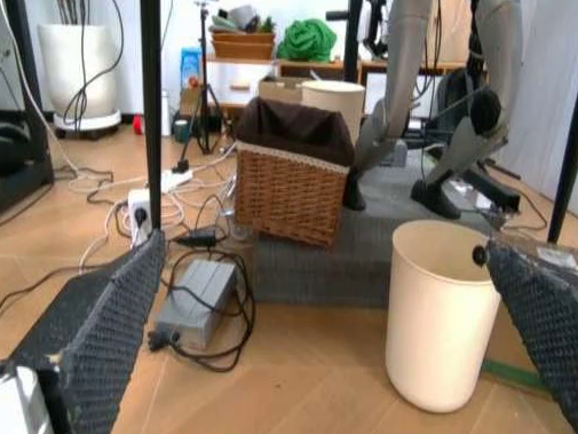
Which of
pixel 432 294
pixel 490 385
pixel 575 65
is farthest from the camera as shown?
pixel 575 65

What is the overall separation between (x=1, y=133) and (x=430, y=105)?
2.450 metres

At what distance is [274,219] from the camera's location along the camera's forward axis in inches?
41.36

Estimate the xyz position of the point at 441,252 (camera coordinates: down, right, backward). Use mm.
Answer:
(62, 349, -849)

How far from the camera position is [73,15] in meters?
2.367

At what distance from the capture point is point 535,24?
1941 mm

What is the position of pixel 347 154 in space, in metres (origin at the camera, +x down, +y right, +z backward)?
(-0.124, 0.155, -0.992)

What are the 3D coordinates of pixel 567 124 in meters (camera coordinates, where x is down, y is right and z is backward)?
(-0.321, 1.288, -1.725)

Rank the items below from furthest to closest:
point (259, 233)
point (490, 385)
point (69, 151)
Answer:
point (69, 151) > point (259, 233) > point (490, 385)

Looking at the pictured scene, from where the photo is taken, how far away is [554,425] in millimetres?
749

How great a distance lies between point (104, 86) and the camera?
233.3 centimetres

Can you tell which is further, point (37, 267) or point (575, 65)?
point (575, 65)

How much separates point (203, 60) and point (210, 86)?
14.6 cm

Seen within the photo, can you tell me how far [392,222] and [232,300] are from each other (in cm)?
55.3

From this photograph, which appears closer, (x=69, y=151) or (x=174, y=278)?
(x=174, y=278)

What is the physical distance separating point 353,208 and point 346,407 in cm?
62.9

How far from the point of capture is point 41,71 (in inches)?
99.88

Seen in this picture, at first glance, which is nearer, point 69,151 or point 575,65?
point 575,65

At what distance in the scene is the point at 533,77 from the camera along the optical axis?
1938 millimetres

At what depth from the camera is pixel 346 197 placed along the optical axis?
4.306ft

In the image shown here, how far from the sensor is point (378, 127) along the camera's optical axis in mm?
1116

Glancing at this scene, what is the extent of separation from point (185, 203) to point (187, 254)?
1.435ft

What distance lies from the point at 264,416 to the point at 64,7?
2.458 meters
